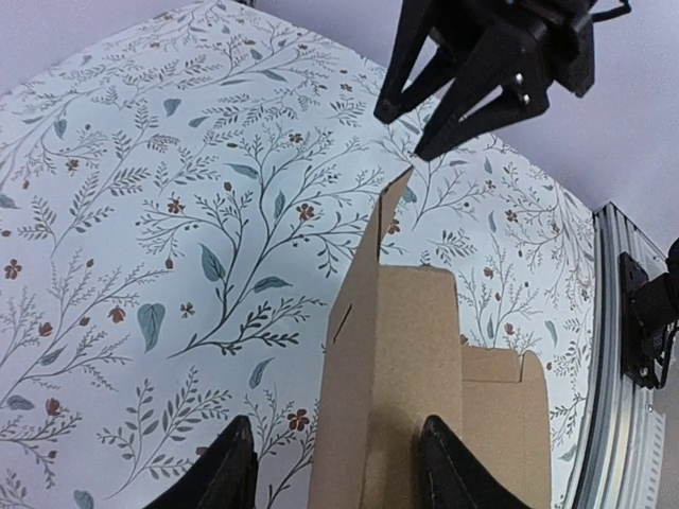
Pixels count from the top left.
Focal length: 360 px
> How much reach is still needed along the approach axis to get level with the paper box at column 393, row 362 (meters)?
Something like 0.02 meters.
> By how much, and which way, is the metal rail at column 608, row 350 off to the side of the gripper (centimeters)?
Best guess: 31 centimeters right.
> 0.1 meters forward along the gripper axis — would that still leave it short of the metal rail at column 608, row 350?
yes
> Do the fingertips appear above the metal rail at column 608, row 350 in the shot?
No.
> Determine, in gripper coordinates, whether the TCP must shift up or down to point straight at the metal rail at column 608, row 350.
Move the gripper down.
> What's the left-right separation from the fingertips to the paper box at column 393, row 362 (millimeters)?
From here, 17 millimeters right.
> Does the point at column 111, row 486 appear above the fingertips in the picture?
No.
